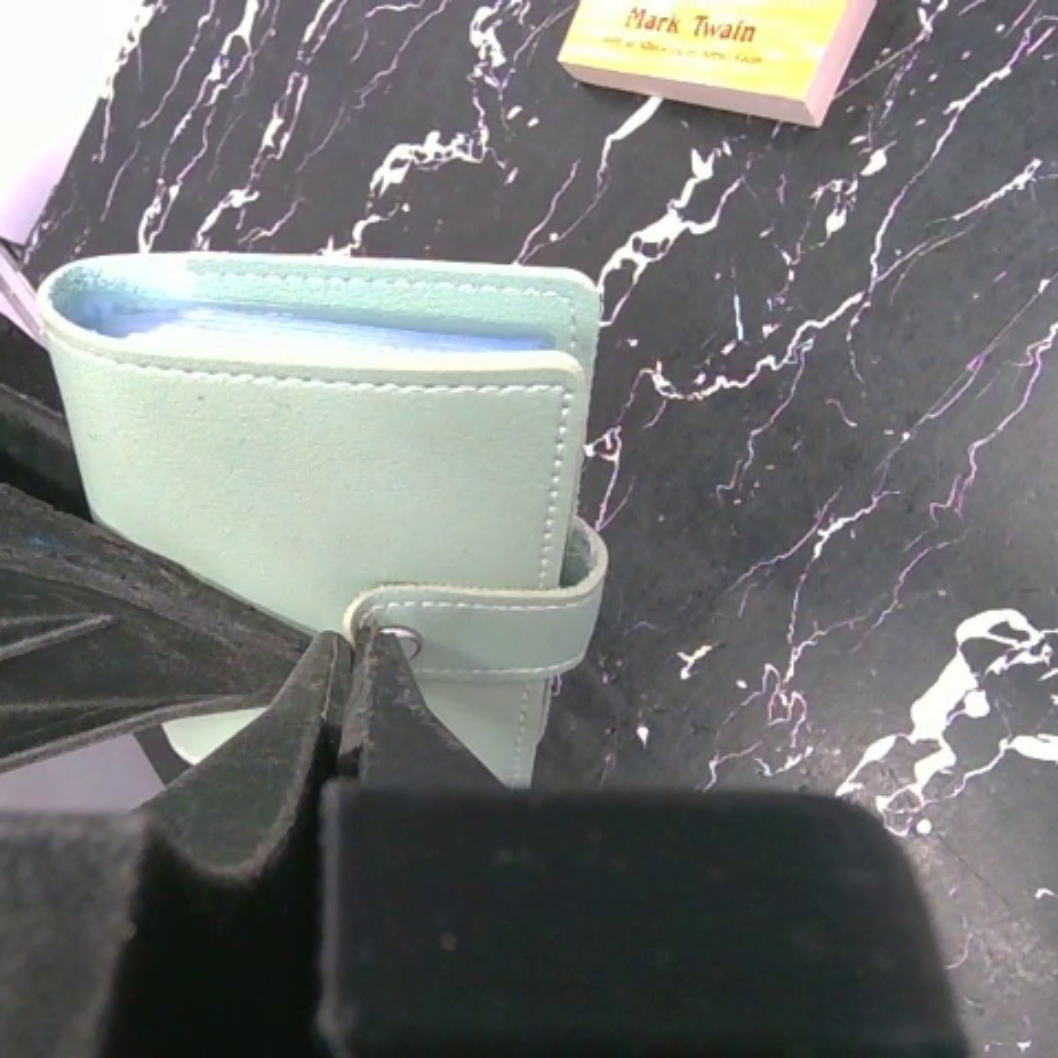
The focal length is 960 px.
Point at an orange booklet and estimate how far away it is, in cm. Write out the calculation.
Position in the image: (748, 56)
Endpoints: (560, 62), (847, 62)
Span in the image = 847 − 560 = 287 px
Real span ≈ 10.7 cm
Depth = focal length × real span / span in the image = 960 × 10.7 / 287 = 35.8 cm
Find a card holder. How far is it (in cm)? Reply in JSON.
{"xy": [327, 406], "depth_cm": 12.5}
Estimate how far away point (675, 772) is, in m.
0.36
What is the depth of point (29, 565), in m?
0.14
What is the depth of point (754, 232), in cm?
34.9
